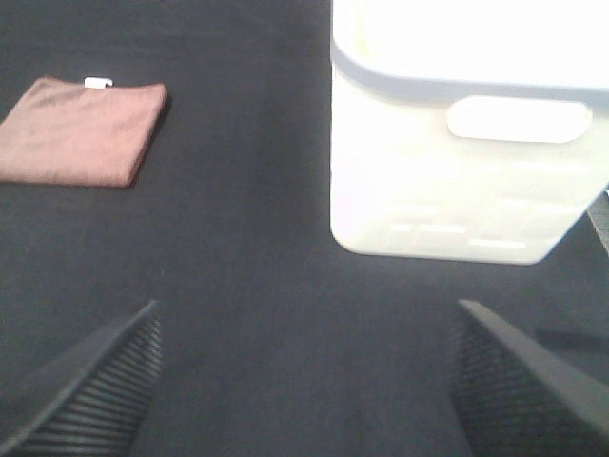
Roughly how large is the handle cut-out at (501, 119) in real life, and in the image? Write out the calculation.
Real size ≈ 9.7 cm
Endpoints: (446, 116), (590, 124)
Apparent size = √((590 - 446)² + (124 - 116)²) = 144 px
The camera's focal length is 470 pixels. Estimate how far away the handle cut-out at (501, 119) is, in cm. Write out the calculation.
Distance = focal length · real size / apparent size = 470 · 9.7 / 144 = 31.7 cm
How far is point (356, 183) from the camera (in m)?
0.387
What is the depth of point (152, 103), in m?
0.590
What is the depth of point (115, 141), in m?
0.549
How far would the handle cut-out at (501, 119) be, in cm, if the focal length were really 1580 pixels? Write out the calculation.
Distance = focal length · real size / apparent size = 1580 · 9.7 / 144 = 106.4 cm
